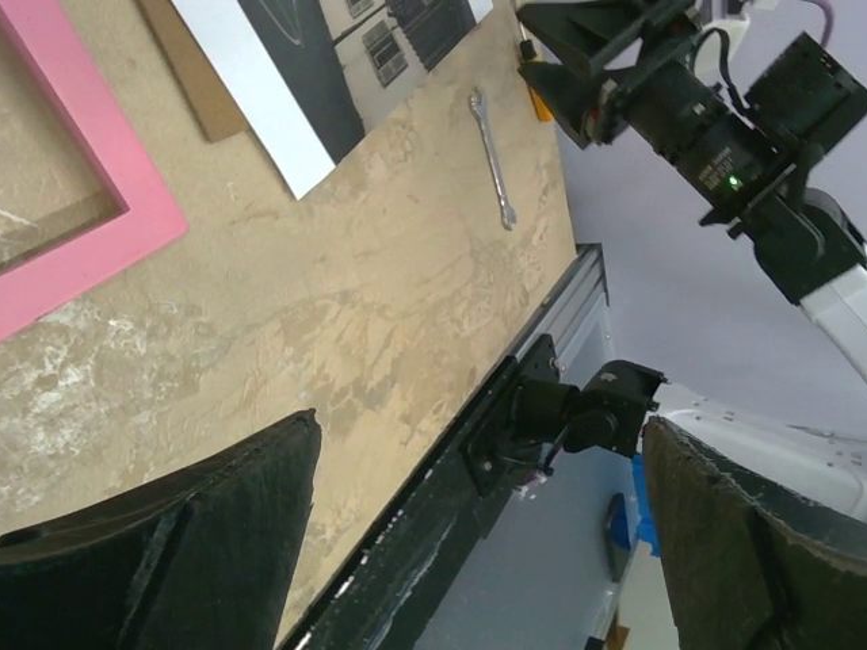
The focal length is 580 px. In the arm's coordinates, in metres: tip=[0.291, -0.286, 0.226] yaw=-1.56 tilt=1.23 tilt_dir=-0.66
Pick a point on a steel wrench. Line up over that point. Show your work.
Steel wrench: at (477, 102)
Where the gripper would land: (68, 381)
Gap right in the picture: about 0.315 m
Gap up in the picture: about 0.225 m
Picture right, in the arm's axes = (cos(yaw), sin(yaw)) = (cos(-1.56), sin(-1.56)) = (0.011, -1.000)
Picture up, in the arm's axes = (-sin(yaw), cos(yaw)) = (1.000, 0.011)
Move = gap right * picture right + gap up * picture up = 0.315 * (0.011, -1.000) + 0.225 * (1.000, 0.011) = (0.228, -0.313) m
New position = tip + move = (0.291, -0.286) + (0.228, -0.313) = (0.519, -0.599) m
Distance to move = sqrt(0.228^2 + (-0.313)^2) = 0.387 m
Lined up to begin with (within 0.02 m)? 0.387 >= 0.02, so no
